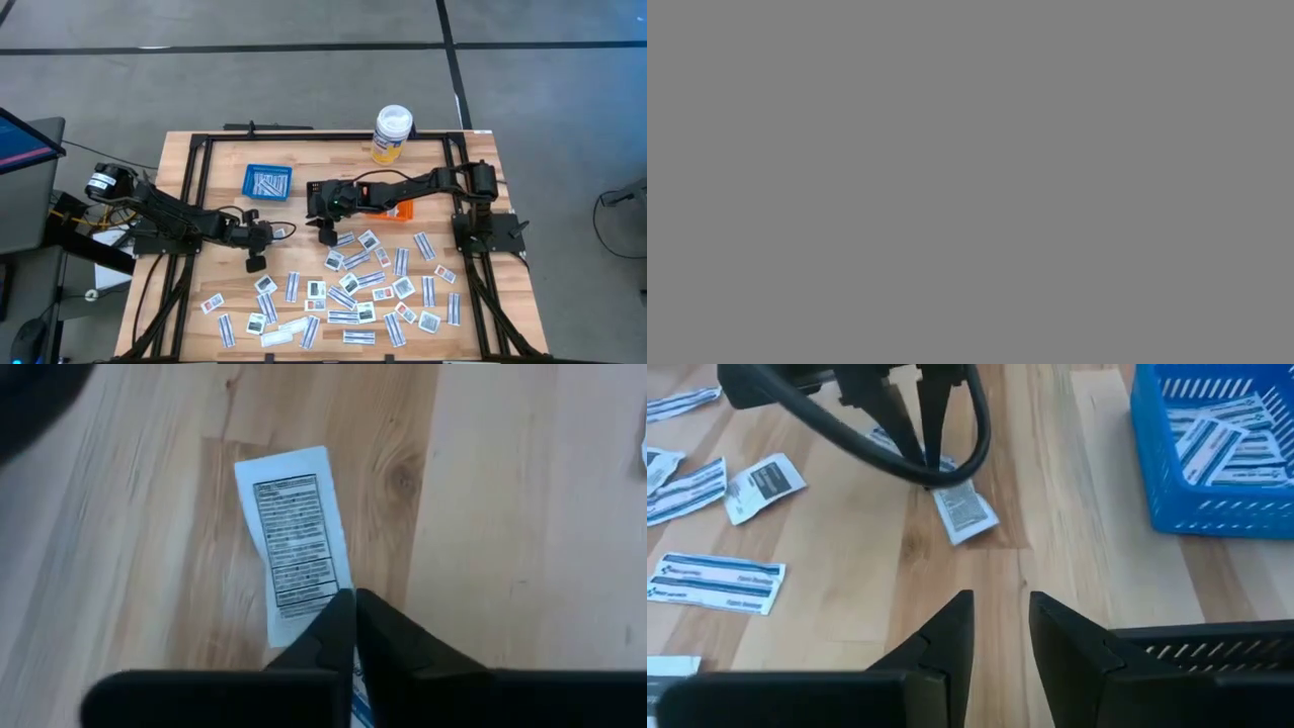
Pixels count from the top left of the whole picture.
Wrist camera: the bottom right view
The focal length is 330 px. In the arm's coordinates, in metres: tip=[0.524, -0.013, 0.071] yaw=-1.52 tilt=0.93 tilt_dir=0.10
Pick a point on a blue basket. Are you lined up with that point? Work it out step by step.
Blue basket: at (1213, 475)
Going straight down, the gripper lands at: (1001, 660)
Error right in the image ≈ 0.146 m
Error up in the image ≈ 0.113 m
Image right, in the arm's axes = (cos(yaw), sin(yaw)) = (cos(-1.52), sin(-1.52)) = (0.051, -0.999)
Image up, in the arm's axes = (-sin(yaw), cos(yaw)) = (0.999, 0.051)
Move = error right × image right + error up × image up = 0.146 × (0.051, -0.999) + 0.113 × (0.999, 0.051) = (0.120, -0.140) m
New position = tip + move = (0.524, -0.013) + (0.120, -0.140) = (0.644, -0.153) m
Distance to move = √(0.120² + (-0.140)²) = 0.184 m
Lined up (within 0.02 m)? 0.184 ≥ 0.02, so no
